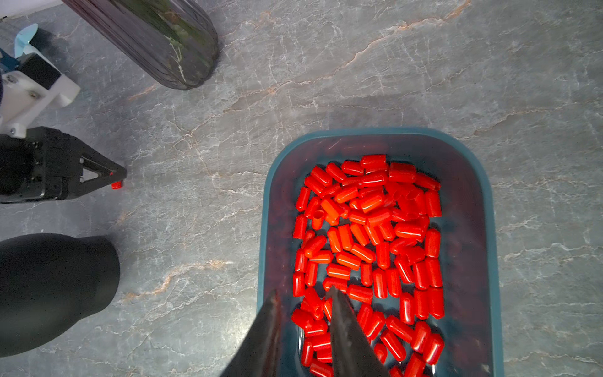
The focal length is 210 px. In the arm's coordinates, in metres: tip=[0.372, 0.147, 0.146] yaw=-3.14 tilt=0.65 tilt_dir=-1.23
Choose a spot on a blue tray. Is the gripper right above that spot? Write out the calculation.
Blue tray: at (469, 329)
Where the gripper would land: (333, 256)
Error right in the image ≈ 0.102 m
Error up in the image ≈ -0.038 m
Image right, in the arm's axes = (cos(yaw), sin(yaw)) = (cos(-3.14), sin(-3.14)) = (-1.000, -0.002)
Image up, in the arm's axes = (-sin(yaw), cos(yaw)) = (0.002, -1.000)
Move = error right * image right + error up * image up = 0.102 * (-1.000, -0.002) + (-0.038) * (0.002, -1.000) = (-0.102, 0.038) m
New position = tip + move = (0.372, 0.147) + (-0.102, 0.038) = (0.270, 0.185) m
Distance to move = sqrt((-0.102)^2 + 0.038^2) = 0.109 m
Lined up (within 0.02 m)? 0.109 >= 0.02, so no
